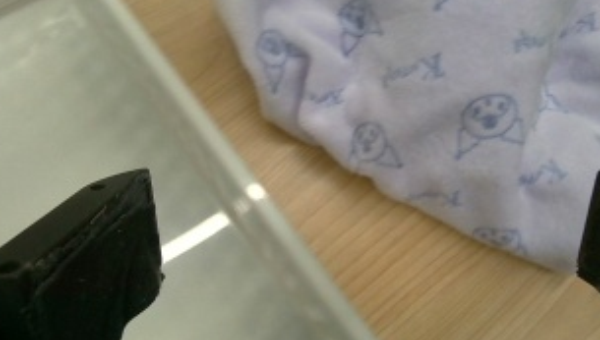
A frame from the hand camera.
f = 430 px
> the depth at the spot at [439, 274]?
About 19.9cm
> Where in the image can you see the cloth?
[488, 89]
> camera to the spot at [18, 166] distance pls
About 20.7cm
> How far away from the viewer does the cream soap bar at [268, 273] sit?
I can't tell, because I don't see any cream soap bar.
